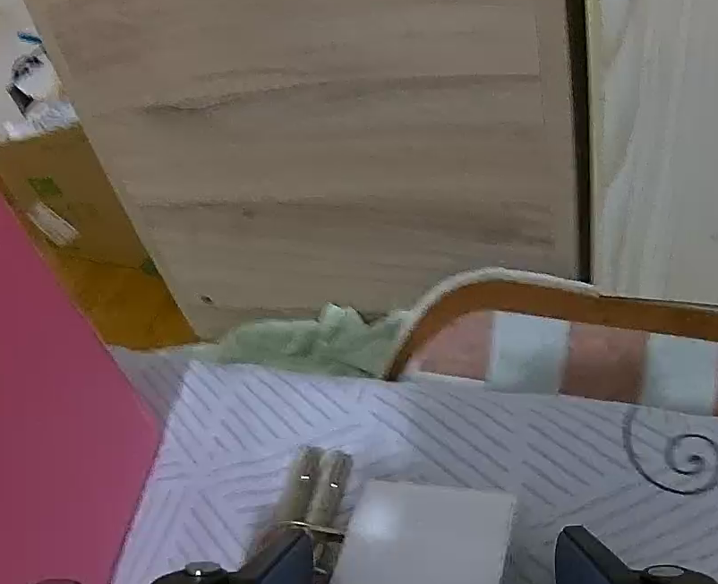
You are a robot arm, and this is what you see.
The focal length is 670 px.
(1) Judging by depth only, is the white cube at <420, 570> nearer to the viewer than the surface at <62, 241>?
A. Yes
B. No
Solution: A.
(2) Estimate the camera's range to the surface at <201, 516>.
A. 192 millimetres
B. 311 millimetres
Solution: A.
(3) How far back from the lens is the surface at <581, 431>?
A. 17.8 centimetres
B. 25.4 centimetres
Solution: A.
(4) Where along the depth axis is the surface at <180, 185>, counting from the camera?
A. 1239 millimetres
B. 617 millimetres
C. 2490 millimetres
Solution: B.
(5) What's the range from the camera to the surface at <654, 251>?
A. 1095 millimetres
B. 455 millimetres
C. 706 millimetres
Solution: B.
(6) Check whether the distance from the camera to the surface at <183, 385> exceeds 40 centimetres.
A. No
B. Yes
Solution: A.
